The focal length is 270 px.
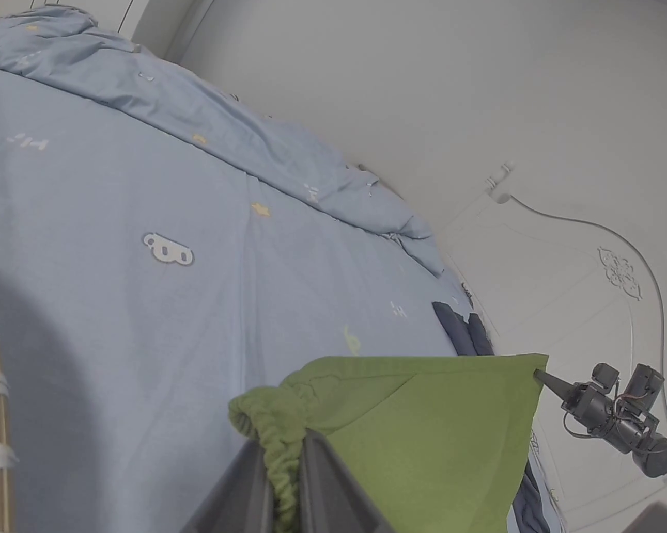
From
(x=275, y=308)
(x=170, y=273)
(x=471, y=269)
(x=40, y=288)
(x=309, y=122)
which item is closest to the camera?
(x=40, y=288)

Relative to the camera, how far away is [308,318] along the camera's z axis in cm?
29.6

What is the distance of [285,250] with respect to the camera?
1.176 ft

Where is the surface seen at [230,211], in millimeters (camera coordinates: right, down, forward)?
(-131, -75, 331)

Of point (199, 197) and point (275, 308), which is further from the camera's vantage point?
point (199, 197)

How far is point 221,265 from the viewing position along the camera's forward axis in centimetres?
25.4

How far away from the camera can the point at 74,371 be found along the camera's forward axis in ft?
0.334

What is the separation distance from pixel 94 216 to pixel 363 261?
0.448 metres

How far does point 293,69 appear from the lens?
1.178 metres

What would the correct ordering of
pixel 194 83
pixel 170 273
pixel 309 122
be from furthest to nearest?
pixel 309 122 → pixel 194 83 → pixel 170 273

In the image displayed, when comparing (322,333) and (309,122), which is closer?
(322,333)

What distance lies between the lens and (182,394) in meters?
0.144

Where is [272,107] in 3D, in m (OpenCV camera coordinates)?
(-0.288, -0.841, 1.278)

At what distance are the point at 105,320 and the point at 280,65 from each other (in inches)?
57.06

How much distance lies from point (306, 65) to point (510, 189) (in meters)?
1.118

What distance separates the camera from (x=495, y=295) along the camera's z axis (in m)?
1.023

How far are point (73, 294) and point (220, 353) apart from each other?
4.68 inches

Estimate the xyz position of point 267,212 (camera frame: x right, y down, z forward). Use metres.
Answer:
(-0.098, -0.083, 0.399)

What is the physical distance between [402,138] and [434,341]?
1.387 metres

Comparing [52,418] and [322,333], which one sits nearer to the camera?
[52,418]

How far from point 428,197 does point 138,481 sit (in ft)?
5.461

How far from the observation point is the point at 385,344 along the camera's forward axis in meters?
0.376

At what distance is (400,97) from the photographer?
137.6 centimetres
